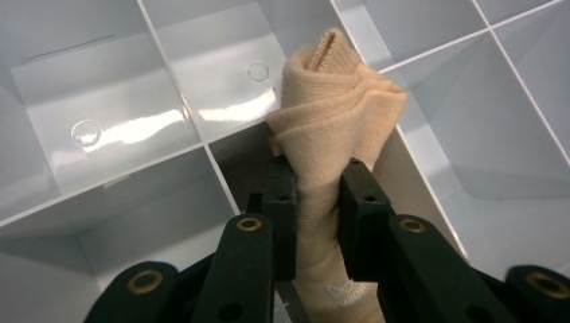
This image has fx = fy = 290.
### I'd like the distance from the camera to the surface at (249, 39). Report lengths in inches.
6.1 inches

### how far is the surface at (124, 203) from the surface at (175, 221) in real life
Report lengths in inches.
1.0 inches

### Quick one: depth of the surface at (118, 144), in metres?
0.131 metres

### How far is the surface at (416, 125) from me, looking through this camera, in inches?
6.5 inches

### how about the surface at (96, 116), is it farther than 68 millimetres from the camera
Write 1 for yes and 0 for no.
1

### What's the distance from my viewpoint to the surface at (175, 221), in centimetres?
13.0 centimetres

